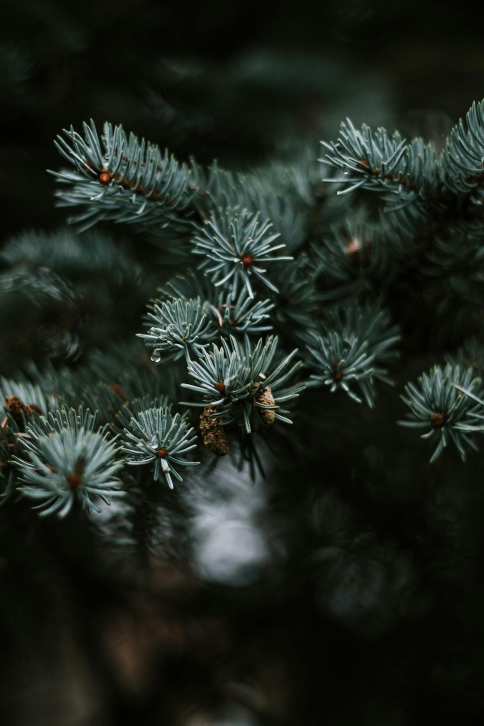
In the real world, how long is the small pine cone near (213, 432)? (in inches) 0.9 in
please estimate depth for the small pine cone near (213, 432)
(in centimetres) 28.0 cm
